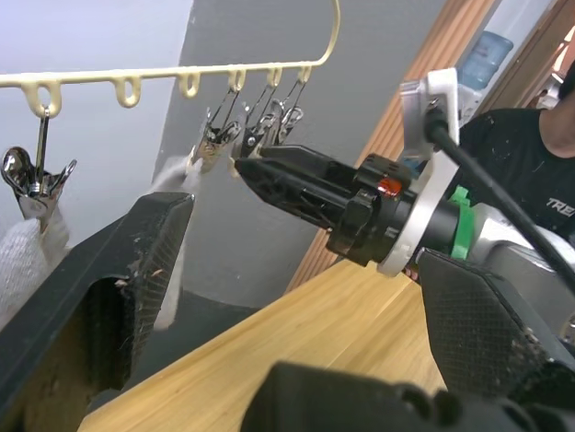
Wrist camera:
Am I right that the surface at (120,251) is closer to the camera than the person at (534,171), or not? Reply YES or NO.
YES.

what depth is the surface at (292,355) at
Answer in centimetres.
41.6 cm, roughly.

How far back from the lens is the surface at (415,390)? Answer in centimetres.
5.7 cm.

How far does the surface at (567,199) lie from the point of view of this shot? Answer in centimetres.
It's roughly 90.7 cm from the lens.

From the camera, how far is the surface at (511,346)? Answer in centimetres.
About 7.0 cm.

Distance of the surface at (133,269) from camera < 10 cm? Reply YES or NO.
YES.

